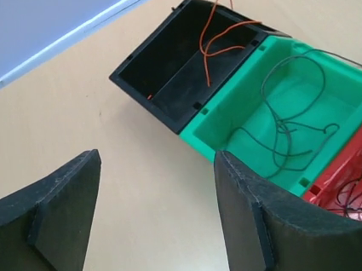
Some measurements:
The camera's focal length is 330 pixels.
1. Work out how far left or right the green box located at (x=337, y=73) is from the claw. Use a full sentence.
For the fingers to line up with the green box located at (x=337, y=73), the hand should shift 17.7 cm to the right.
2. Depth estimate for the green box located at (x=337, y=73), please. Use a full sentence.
The distance between the camera and the green box located at (x=337, y=73) comes out to 33.5 cm.
